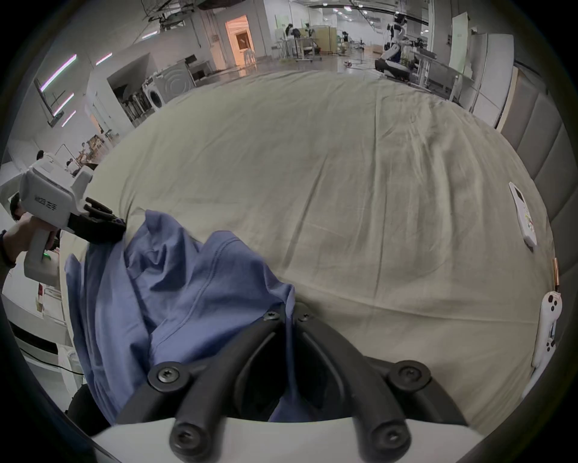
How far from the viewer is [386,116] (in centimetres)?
22.4

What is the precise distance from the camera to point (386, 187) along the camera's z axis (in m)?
0.15

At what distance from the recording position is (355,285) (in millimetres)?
116

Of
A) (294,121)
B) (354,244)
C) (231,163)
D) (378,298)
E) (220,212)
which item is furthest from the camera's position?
(294,121)

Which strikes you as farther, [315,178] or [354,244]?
[315,178]

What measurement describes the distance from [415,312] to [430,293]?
0.070ft

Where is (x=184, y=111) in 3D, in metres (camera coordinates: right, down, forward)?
(-0.353, -0.405, 0.412)

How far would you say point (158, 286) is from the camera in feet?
0.45

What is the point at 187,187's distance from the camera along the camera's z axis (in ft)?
0.63

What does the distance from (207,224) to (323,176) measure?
0.13m

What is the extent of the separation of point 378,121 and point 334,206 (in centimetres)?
20.0

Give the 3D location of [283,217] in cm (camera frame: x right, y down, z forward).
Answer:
(-0.5, -1.2, 15.1)

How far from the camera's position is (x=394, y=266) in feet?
0.38

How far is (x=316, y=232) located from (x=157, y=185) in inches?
10.01

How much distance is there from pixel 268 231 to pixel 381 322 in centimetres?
11.6

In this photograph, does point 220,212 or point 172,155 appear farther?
point 172,155

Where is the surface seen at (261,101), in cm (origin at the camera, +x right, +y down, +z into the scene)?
(-6.1, -28.8, 30.5)

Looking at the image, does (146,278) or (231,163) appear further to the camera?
(231,163)

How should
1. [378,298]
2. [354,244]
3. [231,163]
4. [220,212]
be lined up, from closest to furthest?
[378,298], [354,244], [220,212], [231,163]

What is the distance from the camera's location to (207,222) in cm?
16.1

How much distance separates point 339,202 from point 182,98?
1.07 meters

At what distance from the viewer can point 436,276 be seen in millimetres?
105

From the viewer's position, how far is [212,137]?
0.817 feet
